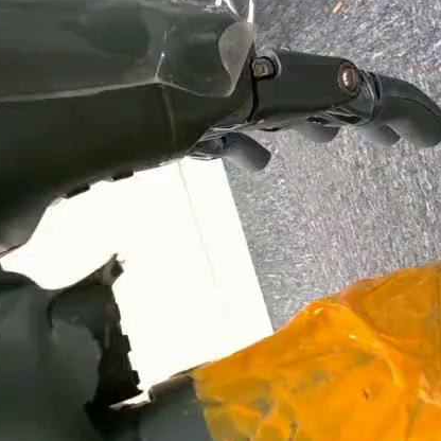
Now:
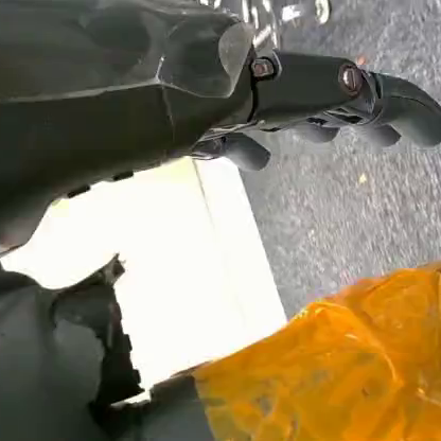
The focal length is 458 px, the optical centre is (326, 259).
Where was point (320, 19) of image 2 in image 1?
out of view
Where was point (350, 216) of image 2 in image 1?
[320, 167]
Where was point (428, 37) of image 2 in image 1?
out of view
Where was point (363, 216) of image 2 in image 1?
[333, 167]
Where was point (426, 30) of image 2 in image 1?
out of view
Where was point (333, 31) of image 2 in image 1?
out of view
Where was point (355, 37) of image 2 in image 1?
out of view
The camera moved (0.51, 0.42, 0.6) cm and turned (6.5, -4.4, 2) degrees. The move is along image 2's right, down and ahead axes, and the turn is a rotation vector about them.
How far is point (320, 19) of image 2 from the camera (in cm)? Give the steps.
Match in image 1: out of view, so can't triangulate
Depth by eye: about 64.2 cm
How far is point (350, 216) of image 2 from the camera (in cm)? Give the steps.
Match in image 1: (320, 167)
Lens distortion: small
Corrected for the turn = (320, 167) rotated by (-6.5, 4.4, -2) degrees = (353, 220)
Shift in y = 220 - 216 = 4 px, too small to triangulate
Depth by eye: about 72.2 cm
